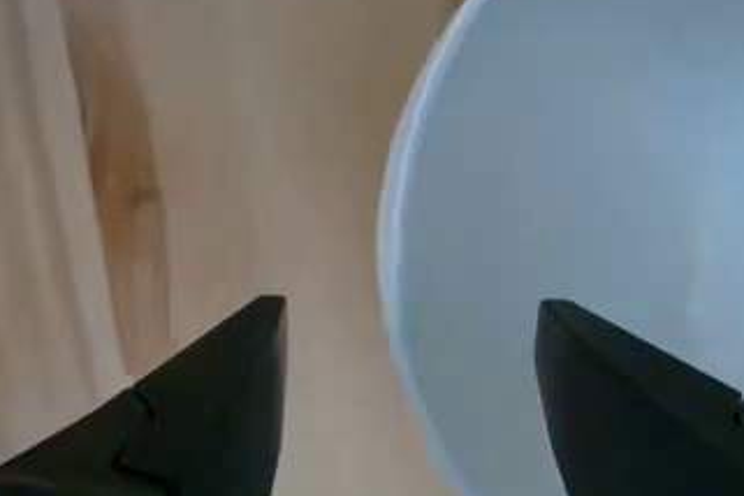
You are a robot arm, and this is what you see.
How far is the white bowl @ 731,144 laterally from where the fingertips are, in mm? Right by 88 mm
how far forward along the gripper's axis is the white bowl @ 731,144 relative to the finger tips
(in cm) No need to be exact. Roughly 9 cm
